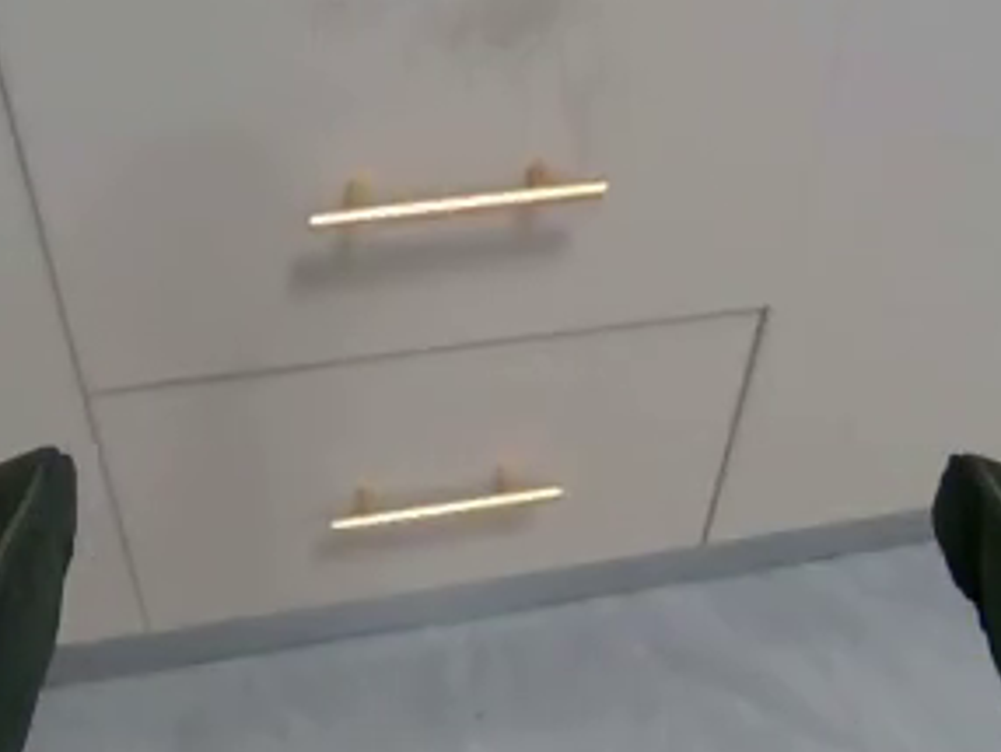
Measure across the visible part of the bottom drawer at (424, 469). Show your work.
Real size ≈ 42.4 cm
Endpoints: (129, 513), (728, 425)
Size in the image = √((728 - 129)² + (513 - 425)²) = 605 px
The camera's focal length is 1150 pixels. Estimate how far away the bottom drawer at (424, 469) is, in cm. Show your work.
Distance from the camera = focal length × real size / size in the image = 1150 × 42.4 / 605 = 80.6 cm
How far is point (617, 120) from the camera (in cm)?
62.0
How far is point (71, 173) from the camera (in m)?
0.562
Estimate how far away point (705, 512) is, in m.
0.901
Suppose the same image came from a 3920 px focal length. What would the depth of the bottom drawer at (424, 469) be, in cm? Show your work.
Distance from the camera = focal length × real size / size in the image = 3920 × 42.4 / 605 = 274.7 cm
